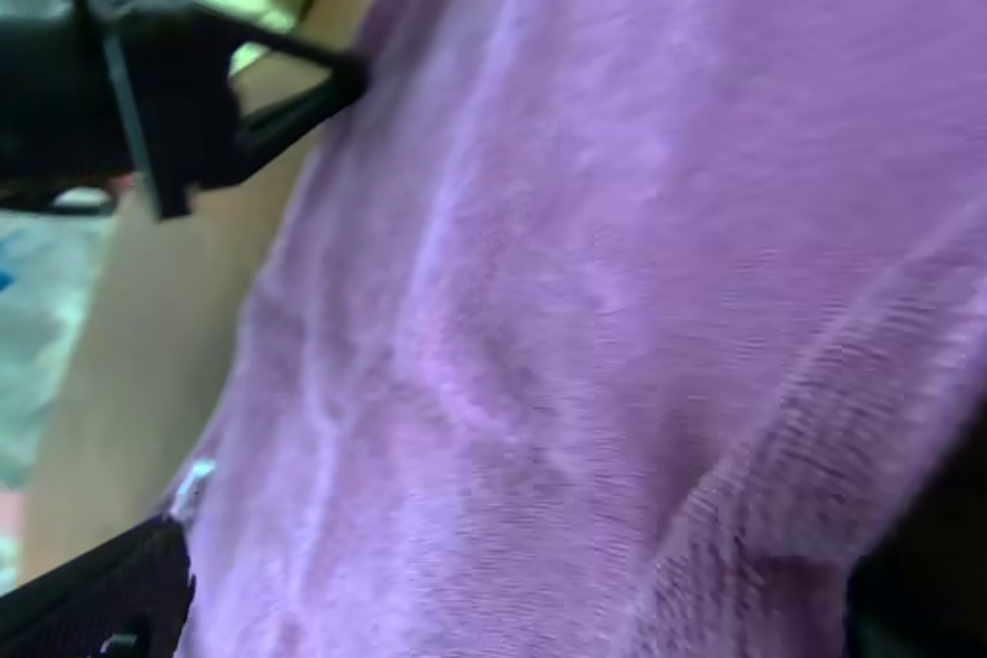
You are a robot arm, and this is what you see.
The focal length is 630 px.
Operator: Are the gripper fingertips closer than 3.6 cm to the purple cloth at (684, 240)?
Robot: no
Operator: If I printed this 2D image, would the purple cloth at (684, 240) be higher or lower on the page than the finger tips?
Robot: higher
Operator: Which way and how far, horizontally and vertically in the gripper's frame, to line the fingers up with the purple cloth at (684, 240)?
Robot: 4.3 cm right; 3.9 cm up
